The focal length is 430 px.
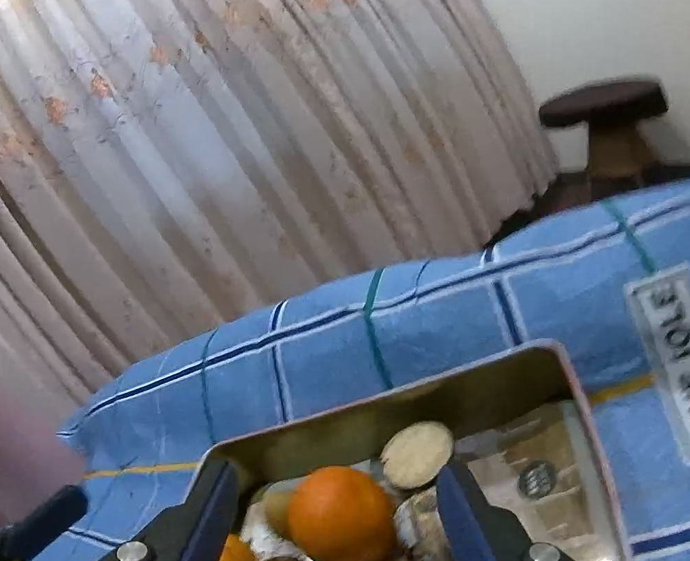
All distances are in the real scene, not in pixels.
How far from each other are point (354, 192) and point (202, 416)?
3.595 feet

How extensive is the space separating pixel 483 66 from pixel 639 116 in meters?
0.80

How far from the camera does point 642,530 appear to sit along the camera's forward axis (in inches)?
4.31

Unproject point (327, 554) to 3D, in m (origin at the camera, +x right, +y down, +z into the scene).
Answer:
(-0.007, 0.108, 0.144)

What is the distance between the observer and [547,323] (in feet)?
0.62

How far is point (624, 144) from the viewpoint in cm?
144.6

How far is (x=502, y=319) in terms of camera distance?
0.20 metres

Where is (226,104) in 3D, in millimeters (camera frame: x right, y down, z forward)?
(-344, -541, 1166)

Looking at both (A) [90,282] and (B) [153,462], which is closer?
(B) [153,462]

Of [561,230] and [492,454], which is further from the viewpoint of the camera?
[561,230]

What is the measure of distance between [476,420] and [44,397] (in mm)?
1009

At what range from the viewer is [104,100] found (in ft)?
3.15

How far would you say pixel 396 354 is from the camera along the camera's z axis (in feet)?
0.75

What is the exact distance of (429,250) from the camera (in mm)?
1560

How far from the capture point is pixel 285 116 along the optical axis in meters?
1.24

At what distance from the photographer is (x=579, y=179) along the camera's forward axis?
2047mm

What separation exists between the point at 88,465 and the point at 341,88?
133.4 cm

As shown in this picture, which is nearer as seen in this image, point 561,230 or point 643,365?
point 643,365

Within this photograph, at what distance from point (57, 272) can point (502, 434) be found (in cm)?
107.7

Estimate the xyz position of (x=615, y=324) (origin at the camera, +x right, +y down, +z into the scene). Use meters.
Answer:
(0.126, 0.015, 0.168)

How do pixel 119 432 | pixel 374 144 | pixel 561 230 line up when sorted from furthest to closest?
pixel 374 144 > pixel 119 432 > pixel 561 230

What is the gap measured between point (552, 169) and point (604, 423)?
2344mm

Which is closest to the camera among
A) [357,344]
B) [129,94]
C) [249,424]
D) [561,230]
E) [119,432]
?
[561,230]
